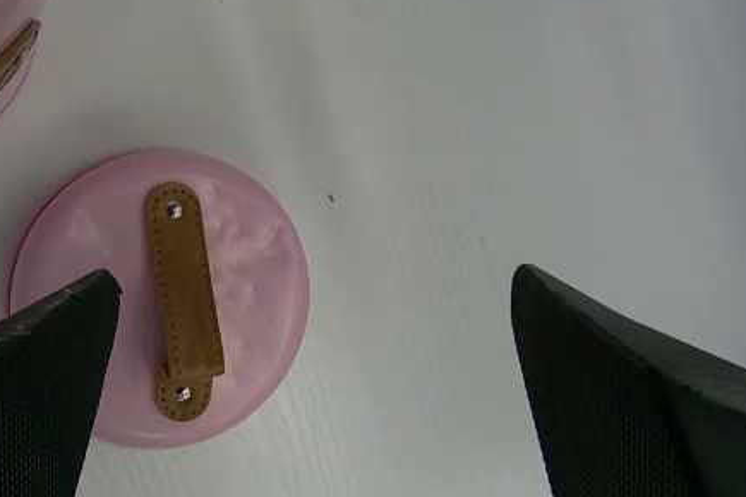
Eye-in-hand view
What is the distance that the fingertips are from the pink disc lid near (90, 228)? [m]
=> About 0.105 m straight-line.
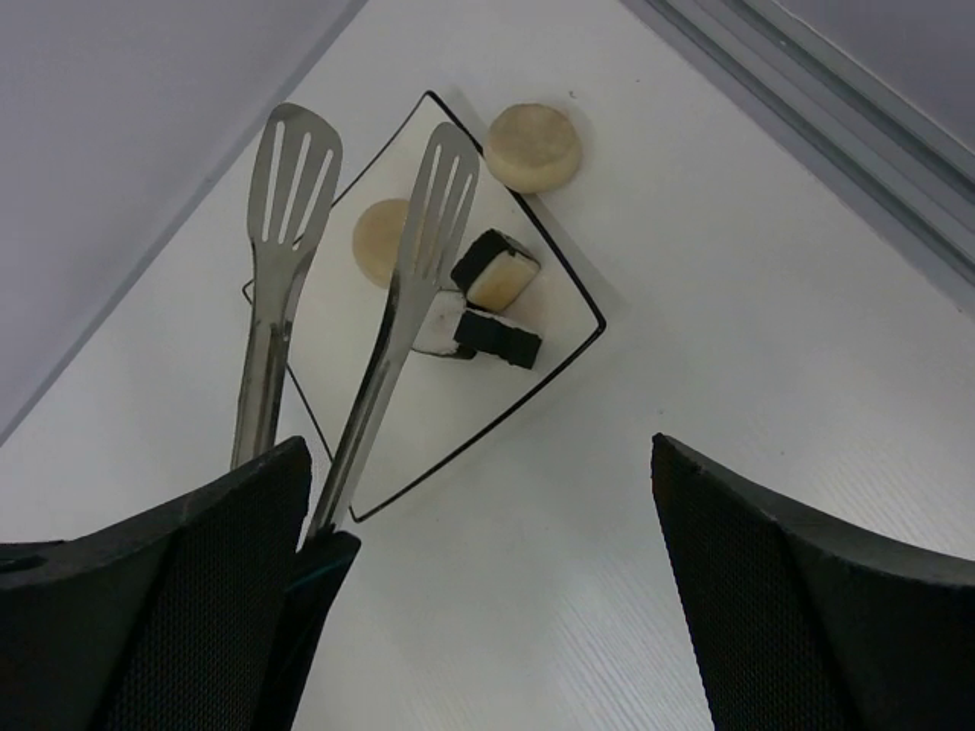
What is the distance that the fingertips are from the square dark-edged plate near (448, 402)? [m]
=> About 0.251 m straight-line.
